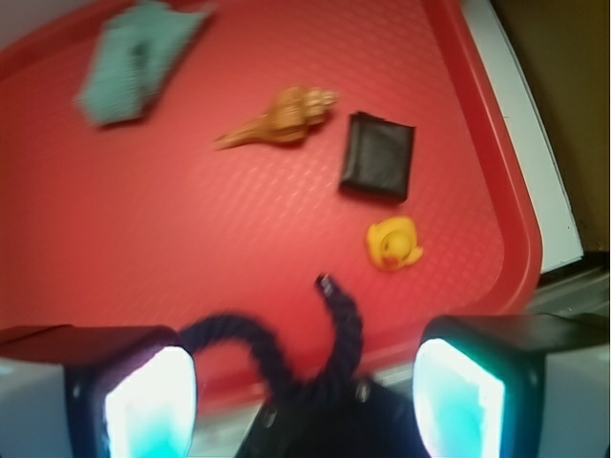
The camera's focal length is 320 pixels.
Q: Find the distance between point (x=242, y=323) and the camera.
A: 19.7 cm
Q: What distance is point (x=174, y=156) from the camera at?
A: 22.2 cm
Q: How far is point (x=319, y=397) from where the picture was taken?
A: 17.7 cm
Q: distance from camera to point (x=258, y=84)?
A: 22.3 cm
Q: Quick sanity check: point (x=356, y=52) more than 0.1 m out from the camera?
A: yes
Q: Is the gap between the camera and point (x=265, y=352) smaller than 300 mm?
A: yes
